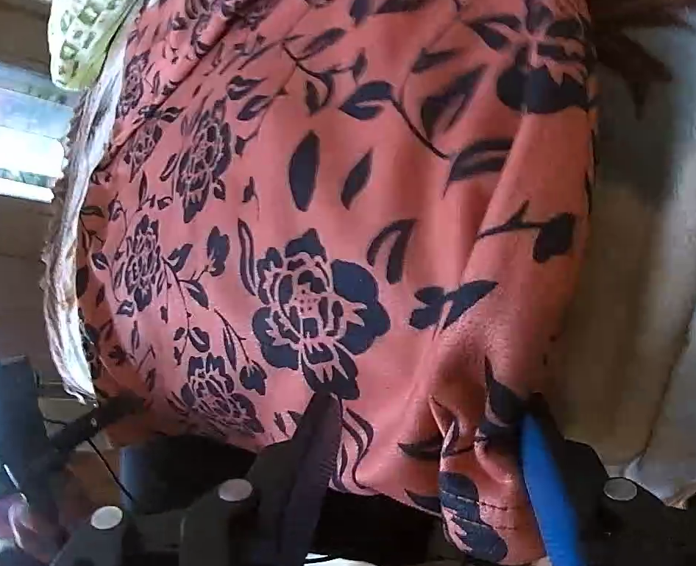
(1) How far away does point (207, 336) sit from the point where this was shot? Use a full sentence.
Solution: The distance between the lens and point (207, 336) is 0.24 m.
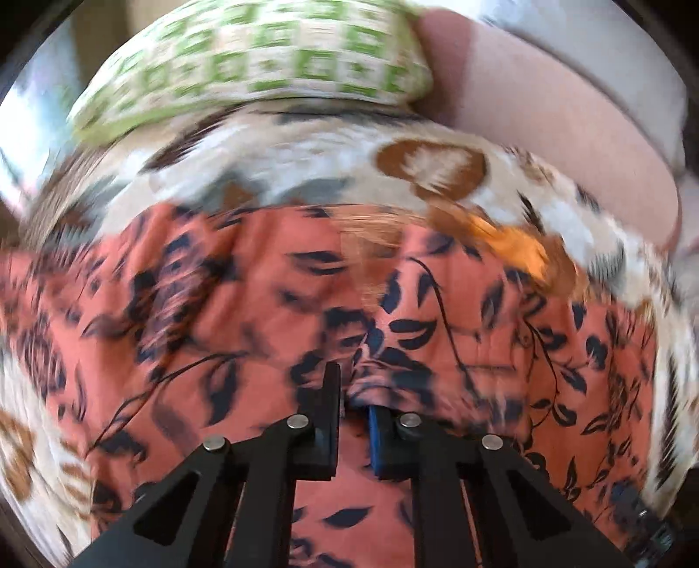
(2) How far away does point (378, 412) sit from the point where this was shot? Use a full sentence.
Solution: The distance between the lens and point (378, 412) is 0.08 m.
